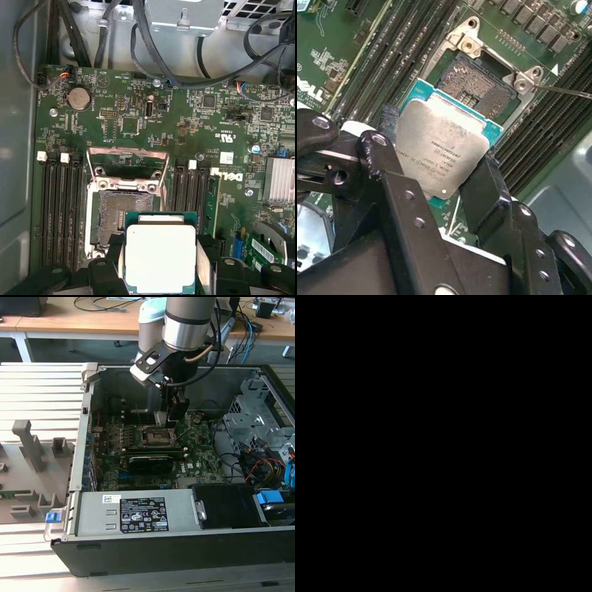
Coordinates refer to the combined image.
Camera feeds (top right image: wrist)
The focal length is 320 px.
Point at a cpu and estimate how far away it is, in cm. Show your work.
Location: (448, 151)
Endpoints: (397, 121), (474, 167)
Span in the image = √((474 - 397)² + (167 - 121)²) = 90 px
Physical span ≈ 4.2 cm
Depth = focal length × physical span / span in the image = 320 × 4.2 / 90 = 14.9 cm
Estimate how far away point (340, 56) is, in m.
0.22
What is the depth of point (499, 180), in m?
0.13
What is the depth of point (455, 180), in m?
0.15
